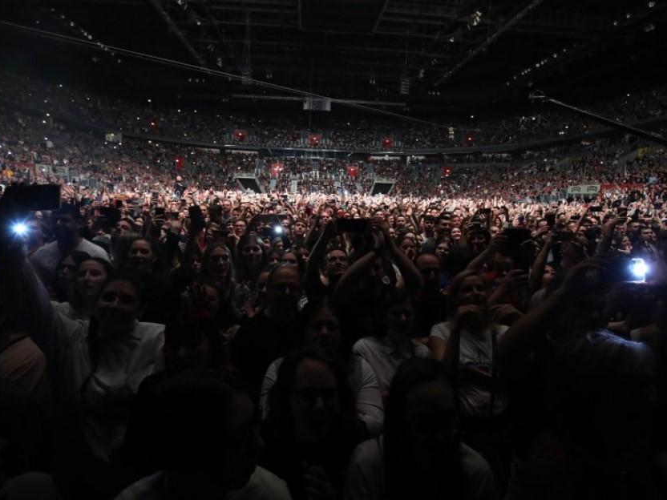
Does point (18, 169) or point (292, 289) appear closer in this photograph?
point (292, 289)

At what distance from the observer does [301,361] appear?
85.4 inches

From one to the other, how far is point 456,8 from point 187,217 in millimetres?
18134

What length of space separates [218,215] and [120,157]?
128 ft

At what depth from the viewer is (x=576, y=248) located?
186 inches

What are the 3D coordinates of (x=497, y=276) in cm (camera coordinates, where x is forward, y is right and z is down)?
(484, 152, 25)

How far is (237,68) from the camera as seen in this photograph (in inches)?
1388

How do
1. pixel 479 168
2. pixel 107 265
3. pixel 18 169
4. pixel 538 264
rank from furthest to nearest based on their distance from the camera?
pixel 479 168 → pixel 18 169 → pixel 538 264 → pixel 107 265

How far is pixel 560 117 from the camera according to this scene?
4208 cm

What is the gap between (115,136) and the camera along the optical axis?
38.2m

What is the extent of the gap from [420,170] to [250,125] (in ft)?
59.2

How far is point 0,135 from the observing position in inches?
1106

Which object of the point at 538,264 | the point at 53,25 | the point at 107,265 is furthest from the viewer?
the point at 53,25

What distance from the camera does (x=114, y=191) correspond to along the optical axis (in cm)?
2782

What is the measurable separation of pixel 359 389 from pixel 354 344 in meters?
0.66

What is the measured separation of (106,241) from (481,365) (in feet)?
17.3

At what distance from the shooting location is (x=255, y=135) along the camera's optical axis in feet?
174

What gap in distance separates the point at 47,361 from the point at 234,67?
35923 millimetres

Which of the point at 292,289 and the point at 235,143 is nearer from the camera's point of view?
the point at 292,289

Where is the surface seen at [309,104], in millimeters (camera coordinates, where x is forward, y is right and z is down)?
(30863, -1447, -8607)

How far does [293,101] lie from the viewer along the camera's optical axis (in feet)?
156

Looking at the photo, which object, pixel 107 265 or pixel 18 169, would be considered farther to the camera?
pixel 18 169

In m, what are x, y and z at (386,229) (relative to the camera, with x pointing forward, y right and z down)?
(3.92, 0.39, -0.15)
